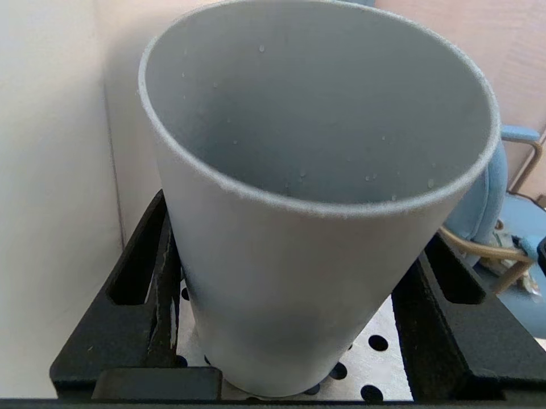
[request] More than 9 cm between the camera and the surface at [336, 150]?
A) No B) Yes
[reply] B)
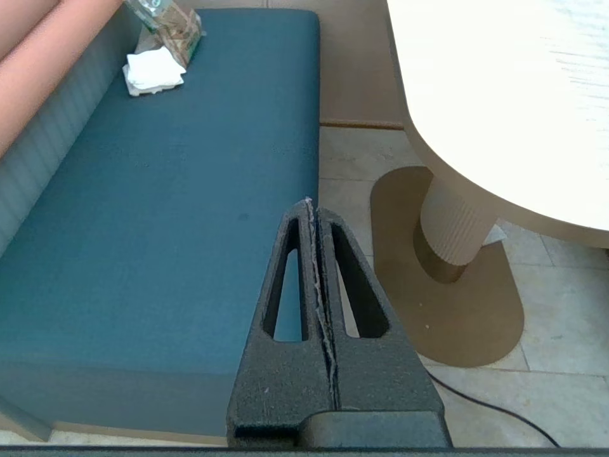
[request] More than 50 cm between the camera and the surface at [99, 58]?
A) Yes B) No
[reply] A)
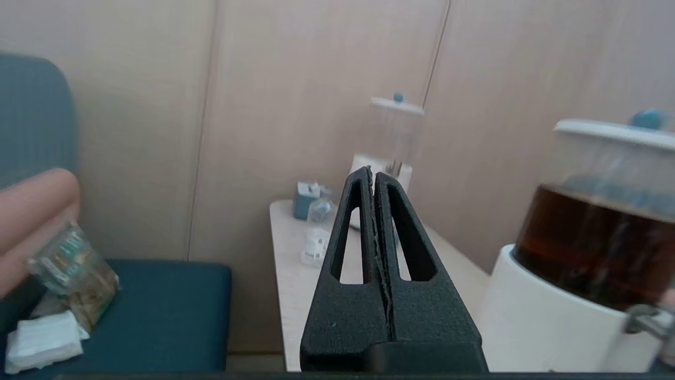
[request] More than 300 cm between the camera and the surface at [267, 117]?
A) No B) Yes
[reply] A)
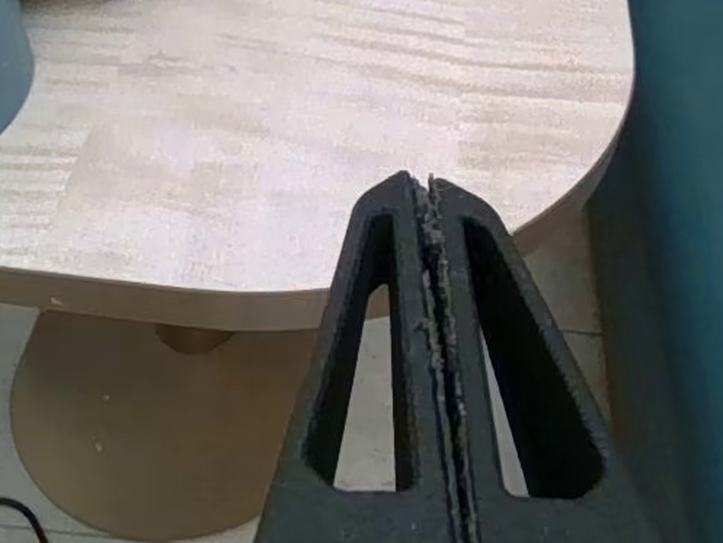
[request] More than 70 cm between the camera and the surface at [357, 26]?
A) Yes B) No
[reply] B)
